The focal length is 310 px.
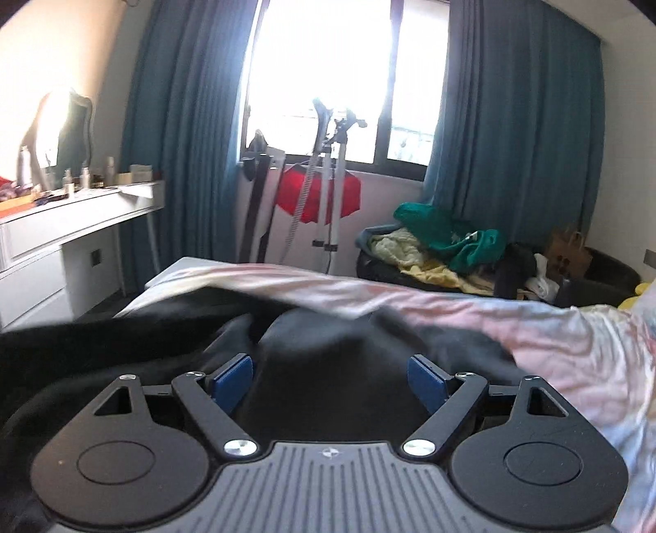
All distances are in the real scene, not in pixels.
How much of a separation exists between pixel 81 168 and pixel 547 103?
2857mm

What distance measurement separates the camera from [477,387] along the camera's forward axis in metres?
0.086

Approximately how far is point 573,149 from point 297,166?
6.076 feet

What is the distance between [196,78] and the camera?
4.748 feet

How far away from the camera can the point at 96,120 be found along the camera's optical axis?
1211mm

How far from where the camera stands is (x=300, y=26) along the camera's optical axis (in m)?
1.517

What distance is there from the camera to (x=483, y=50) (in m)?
1.311

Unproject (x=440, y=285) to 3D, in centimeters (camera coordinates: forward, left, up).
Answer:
(129.0, -46.4, 1.1)

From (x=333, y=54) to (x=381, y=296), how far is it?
1.822 meters

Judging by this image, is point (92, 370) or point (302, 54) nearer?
point (92, 370)

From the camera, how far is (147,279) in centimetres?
179.6

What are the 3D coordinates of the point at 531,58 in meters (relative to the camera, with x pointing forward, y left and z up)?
(1.274, -1.289, 1.503)

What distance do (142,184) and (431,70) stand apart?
6.207 ft

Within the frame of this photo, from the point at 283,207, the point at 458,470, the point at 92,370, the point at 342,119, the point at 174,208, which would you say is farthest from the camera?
the point at 174,208

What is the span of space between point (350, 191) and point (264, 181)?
52.0 centimetres

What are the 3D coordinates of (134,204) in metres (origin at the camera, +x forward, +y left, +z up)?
(1.327, 1.043, 0.435)

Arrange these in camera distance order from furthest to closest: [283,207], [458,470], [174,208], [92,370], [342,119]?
[174,208] > [283,207] > [342,119] > [92,370] > [458,470]

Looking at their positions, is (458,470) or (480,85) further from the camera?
(480,85)

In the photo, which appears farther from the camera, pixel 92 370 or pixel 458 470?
pixel 92 370

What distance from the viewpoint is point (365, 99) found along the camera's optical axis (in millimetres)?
1701

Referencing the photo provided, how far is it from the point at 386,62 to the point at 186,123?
4.354 feet

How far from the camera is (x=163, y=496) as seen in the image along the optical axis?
0.041 m

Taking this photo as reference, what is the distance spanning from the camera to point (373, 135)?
178.2 centimetres
